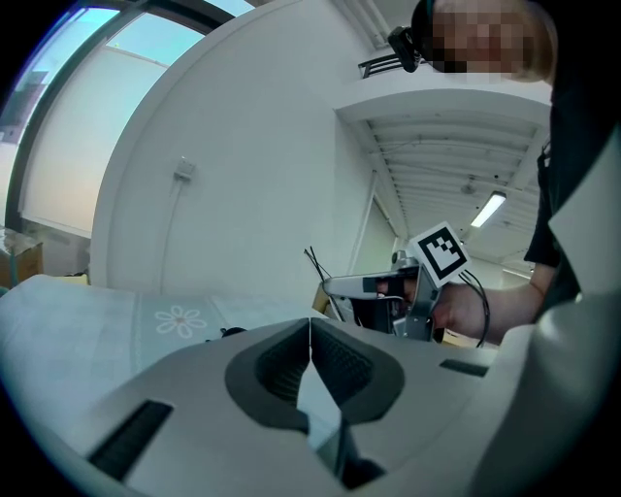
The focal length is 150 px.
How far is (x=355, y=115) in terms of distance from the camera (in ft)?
3.508

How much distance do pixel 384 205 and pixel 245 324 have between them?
2975 mm

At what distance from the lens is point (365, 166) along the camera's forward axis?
1.690 m

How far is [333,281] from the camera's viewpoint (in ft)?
0.674

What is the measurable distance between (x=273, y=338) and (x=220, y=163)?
34.00 inches

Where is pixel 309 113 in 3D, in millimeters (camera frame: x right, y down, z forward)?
(-25, -1061, 907)

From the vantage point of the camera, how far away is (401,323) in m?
0.159

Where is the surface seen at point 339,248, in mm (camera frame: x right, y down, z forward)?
(303, 8, 1626)

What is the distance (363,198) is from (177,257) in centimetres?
195.4

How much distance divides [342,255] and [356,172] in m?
1.006

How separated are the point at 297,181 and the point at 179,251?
857 mm

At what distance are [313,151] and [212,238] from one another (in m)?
0.968

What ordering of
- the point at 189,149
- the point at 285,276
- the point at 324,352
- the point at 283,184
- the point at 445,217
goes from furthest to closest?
the point at 445,217, the point at 285,276, the point at 283,184, the point at 189,149, the point at 324,352

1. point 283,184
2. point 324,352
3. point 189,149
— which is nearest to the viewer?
point 324,352

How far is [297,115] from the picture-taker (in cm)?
85.0

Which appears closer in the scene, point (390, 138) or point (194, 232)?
point (194, 232)

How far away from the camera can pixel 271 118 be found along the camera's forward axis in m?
0.731

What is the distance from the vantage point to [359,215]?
1818 mm

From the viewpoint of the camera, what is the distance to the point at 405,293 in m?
0.162

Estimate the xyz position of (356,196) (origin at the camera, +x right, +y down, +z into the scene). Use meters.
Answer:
(0.535, -0.624, 1.671)

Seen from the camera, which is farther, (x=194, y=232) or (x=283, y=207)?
(x=283, y=207)

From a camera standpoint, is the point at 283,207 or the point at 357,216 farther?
the point at 357,216

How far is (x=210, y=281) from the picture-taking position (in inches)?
28.17
